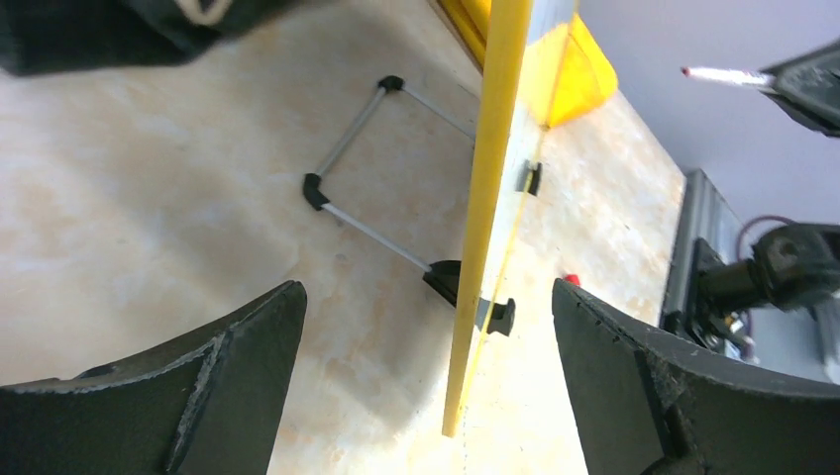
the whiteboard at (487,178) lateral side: Right.
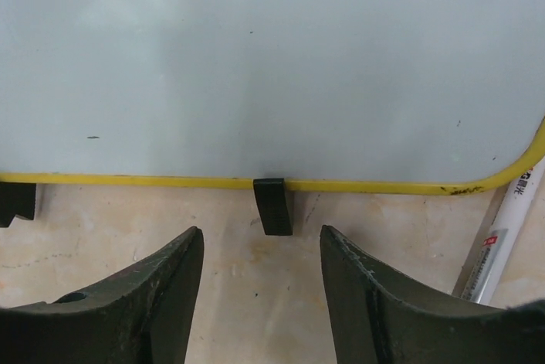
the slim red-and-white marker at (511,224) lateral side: Right.
